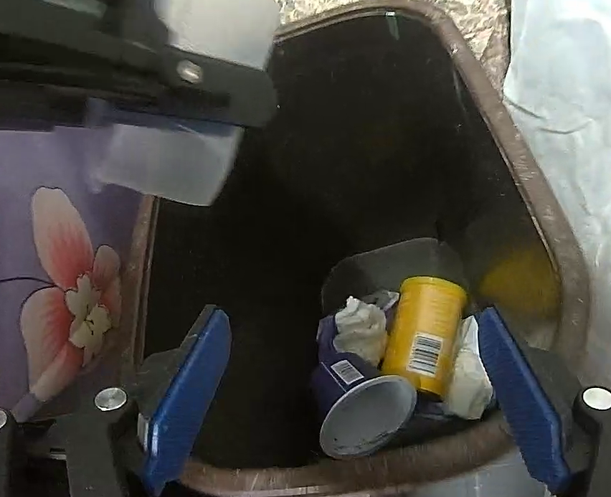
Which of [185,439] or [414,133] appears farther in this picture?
[414,133]

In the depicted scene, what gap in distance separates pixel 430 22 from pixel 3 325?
0.298 m

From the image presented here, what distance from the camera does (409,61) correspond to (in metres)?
0.295

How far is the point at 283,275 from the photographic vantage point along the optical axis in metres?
0.424

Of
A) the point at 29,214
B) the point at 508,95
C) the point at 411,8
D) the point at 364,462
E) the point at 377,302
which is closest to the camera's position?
the point at 364,462

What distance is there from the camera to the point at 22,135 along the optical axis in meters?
0.220

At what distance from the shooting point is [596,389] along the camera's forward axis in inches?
2.73

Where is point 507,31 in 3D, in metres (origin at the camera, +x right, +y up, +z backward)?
(0.311, 0.335, -0.573)

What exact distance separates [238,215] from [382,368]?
196 millimetres

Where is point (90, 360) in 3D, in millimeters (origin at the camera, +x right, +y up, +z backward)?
(-142, -76, -260)

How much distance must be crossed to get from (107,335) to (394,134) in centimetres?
28.5

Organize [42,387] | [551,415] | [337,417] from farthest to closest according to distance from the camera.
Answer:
[337,417] > [42,387] > [551,415]

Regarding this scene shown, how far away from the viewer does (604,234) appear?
27.2 cm

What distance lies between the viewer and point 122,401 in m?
0.078

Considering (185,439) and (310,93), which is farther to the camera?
(310,93)

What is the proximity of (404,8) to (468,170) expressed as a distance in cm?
12.1

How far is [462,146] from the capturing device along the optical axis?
0.275 meters

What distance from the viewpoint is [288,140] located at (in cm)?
37.3

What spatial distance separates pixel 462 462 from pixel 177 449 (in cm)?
9.7

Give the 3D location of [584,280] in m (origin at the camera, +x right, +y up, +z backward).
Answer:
(0.103, -0.015, -0.141)

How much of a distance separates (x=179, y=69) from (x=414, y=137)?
29.9 centimetres

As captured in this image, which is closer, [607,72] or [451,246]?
[607,72]

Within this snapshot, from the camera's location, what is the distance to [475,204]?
288 mm
